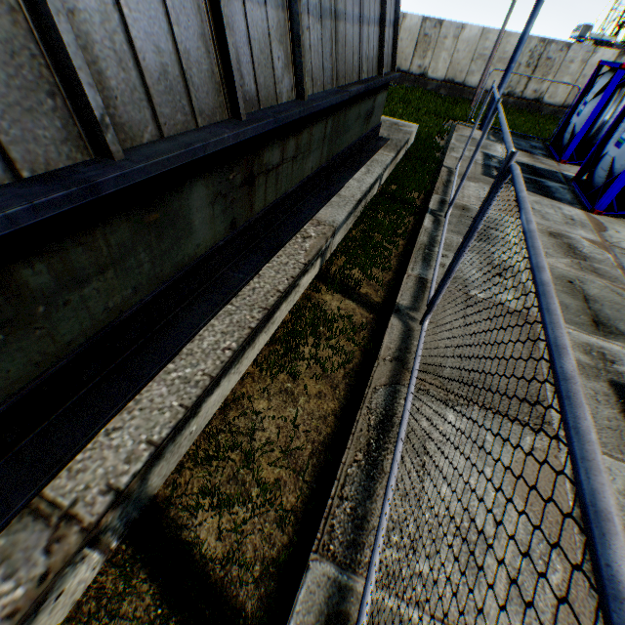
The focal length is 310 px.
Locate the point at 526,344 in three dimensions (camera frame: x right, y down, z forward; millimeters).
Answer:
(2939, 435, 4285)

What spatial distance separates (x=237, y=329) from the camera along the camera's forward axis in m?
3.10

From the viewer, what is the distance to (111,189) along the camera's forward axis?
5.95 ft

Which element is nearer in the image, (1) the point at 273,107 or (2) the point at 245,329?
(2) the point at 245,329

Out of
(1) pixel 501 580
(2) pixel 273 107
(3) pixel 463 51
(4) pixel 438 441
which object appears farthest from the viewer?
(3) pixel 463 51

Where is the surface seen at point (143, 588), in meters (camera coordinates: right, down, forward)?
(-1.18, 1.92, 2.18)

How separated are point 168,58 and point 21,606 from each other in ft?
11.2

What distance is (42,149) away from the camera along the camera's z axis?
166 centimetres

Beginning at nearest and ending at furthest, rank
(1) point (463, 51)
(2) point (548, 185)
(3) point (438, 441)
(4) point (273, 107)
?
1. (3) point (438, 441)
2. (4) point (273, 107)
3. (2) point (548, 185)
4. (1) point (463, 51)

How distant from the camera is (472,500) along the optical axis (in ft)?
8.94

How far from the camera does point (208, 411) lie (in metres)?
2.83

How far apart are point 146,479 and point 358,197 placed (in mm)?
5304

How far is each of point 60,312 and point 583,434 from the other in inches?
105

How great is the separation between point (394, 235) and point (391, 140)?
4455 millimetres

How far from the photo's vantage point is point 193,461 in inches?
109

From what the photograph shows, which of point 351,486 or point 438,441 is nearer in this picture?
point 351,486

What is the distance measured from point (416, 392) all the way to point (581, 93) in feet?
54.1

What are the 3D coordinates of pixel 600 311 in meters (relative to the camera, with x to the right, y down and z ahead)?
(4.71, -0.02, 5.11)

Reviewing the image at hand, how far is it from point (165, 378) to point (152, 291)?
30.3 inches

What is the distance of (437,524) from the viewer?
2.55 m

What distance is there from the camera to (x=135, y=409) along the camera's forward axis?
238cm

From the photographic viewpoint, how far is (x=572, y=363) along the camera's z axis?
3.19 ft

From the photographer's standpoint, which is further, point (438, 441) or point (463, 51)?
point (463, 51)
